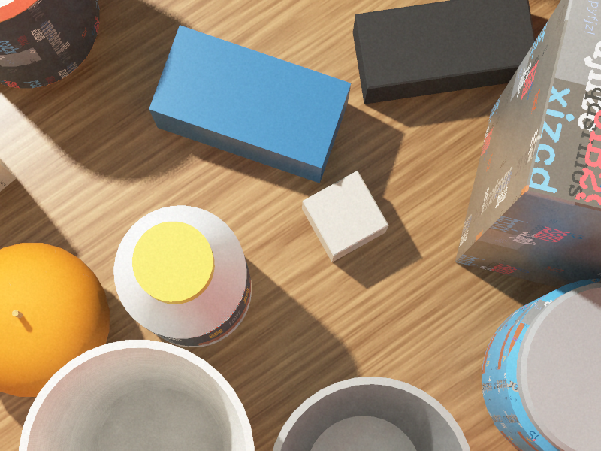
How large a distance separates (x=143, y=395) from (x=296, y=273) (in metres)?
0.09

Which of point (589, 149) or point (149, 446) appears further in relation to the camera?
point (149, 446)

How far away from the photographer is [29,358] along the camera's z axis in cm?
63.9

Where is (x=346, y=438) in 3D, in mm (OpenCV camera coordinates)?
(20, 94, 687)

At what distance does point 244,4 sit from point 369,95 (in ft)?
0.25

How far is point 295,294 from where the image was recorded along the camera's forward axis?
2.294 feet

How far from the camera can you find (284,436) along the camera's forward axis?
0.62m

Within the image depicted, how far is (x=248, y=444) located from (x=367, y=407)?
98mm

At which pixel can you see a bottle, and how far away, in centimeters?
(183, 276), 57.7 centimeters

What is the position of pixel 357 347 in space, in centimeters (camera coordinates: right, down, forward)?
(2.5, 5.5, 69.6)

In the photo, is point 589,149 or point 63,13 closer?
point 589,149

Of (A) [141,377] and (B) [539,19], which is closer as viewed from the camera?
(A) [141,377]

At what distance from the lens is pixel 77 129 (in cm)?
70.8

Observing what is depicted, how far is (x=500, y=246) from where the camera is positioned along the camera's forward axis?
618 mm

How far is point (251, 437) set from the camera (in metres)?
0.58

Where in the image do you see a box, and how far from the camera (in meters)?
[440,46], 0.679 meters

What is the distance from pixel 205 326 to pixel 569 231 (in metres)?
0.15

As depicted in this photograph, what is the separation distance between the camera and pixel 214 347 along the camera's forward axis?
69.6cm

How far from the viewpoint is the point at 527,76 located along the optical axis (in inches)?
22.61
